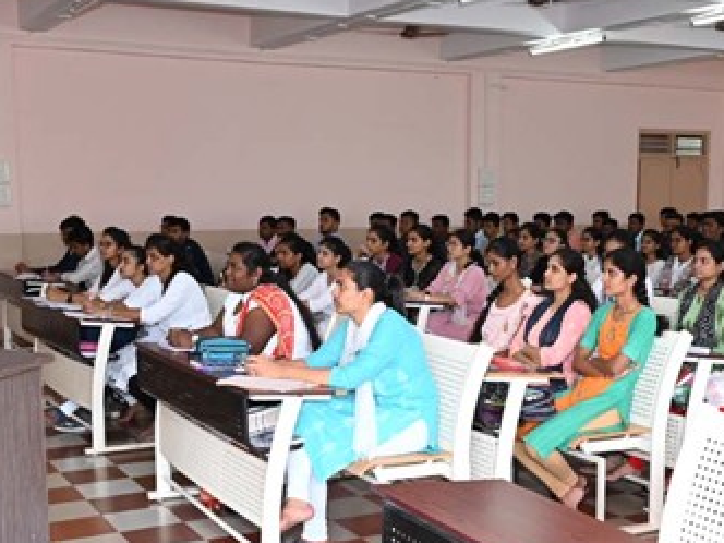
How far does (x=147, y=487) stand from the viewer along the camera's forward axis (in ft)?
17.0

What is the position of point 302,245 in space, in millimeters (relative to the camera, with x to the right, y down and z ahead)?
(-426, -178, 7890)

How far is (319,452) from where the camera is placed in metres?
3.94

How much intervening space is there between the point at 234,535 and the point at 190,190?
7.53 m

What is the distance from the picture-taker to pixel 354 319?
4.05 metres

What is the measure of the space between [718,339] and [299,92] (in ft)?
23.5

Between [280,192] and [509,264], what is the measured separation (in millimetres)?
6150

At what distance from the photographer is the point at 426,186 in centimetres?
1255

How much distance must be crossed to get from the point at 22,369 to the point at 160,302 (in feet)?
11.0

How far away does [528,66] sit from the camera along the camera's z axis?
509 inches

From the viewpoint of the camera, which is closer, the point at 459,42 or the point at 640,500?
the point at 640,500

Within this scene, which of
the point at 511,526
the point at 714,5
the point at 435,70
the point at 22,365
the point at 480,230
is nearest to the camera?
the point at 511,526

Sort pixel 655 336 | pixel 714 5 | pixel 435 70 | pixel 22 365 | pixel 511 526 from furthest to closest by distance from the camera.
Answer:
pixel 435 70, pixel 714 5, pixel 655 336, pixel 22 365, pixel 511 526

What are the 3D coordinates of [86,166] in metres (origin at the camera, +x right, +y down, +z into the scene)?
(-2.66, -0.99, 10.82)

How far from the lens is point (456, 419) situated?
3.85m

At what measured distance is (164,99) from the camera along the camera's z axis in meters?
11.1

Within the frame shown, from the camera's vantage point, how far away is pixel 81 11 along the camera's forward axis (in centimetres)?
933

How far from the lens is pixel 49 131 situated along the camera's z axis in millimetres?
10645

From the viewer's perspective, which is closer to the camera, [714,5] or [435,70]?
[714,5]

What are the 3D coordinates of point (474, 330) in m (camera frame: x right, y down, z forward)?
(0.67, 0.36, 6.48)

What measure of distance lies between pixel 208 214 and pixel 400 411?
775 cm

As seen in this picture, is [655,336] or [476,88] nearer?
[655,336]

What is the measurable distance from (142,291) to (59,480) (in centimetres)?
138
